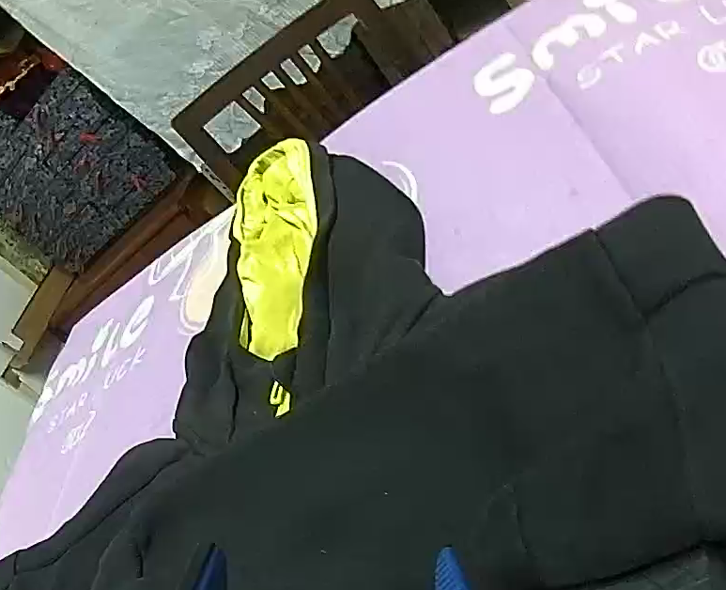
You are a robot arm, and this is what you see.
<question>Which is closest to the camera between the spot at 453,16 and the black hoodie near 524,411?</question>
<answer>the black hoodie near 524,411</answer>
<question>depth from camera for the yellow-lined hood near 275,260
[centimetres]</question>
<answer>37.6 cm</answer>
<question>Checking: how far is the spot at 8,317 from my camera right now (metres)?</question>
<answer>1.343 m</answer>
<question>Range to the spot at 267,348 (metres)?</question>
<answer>0.333 m</answer>
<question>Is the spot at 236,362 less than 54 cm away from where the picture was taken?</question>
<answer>yes</answer>
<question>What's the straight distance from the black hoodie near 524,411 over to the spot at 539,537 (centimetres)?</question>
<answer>4.8 cm</answer>
